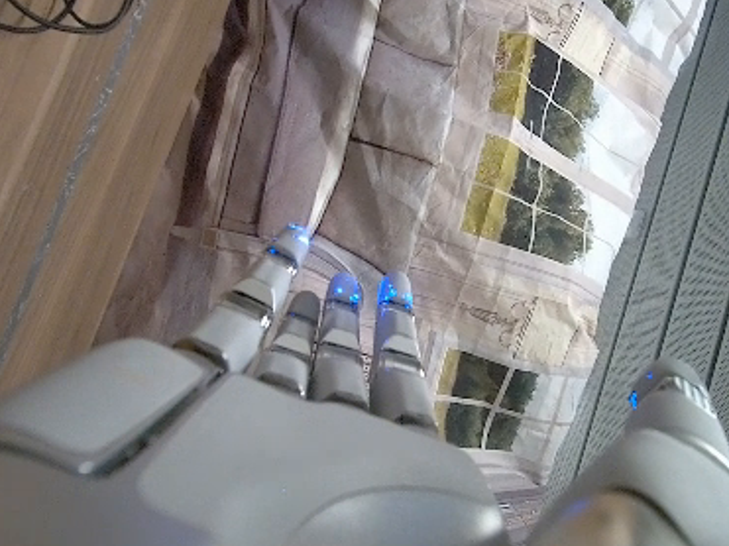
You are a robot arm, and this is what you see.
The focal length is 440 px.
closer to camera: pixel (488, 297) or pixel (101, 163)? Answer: Pixel (101, 163).
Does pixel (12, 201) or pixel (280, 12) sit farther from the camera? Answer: Pixel (280, 12).
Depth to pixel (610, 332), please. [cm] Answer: Approx. 169.6 centimetres.
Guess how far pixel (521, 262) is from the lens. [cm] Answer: Approx. 71.5 centimetres.
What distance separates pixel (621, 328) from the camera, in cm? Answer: Approx. 165.2 centimetres.
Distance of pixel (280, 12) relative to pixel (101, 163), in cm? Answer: Approx. 39.1 centimetres.
